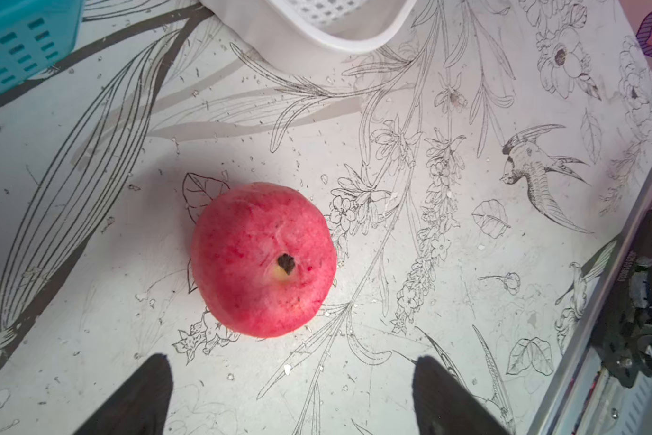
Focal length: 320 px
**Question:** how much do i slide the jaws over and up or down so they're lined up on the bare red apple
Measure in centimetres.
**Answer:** 1.3 to the left / 0.4 up

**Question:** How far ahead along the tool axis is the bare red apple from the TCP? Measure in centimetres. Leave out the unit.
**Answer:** 4.6

